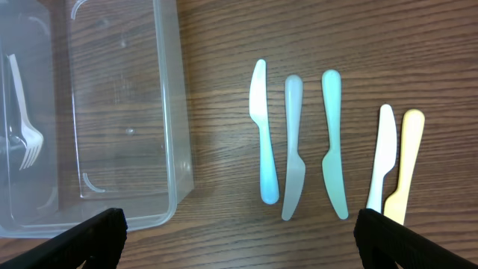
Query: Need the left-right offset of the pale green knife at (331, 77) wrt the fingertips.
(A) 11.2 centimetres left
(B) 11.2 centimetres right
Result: B
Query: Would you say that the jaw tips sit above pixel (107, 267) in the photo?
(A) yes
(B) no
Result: A
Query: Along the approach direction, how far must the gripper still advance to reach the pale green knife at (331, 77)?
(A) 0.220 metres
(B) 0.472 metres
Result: A
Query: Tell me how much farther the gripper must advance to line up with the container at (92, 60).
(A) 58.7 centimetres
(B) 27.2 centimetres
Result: B
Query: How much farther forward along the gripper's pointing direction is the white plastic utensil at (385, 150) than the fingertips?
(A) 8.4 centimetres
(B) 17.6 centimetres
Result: B
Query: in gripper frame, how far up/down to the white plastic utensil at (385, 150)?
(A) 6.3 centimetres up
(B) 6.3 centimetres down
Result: B
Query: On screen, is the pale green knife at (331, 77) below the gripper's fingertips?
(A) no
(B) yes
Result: A
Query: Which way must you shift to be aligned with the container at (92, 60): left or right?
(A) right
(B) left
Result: B
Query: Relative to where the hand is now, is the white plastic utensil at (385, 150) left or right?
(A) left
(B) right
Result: B
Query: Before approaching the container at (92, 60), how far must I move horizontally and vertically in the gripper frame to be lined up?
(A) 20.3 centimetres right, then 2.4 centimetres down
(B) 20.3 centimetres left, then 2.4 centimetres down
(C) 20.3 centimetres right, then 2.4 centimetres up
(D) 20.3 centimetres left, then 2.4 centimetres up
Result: D
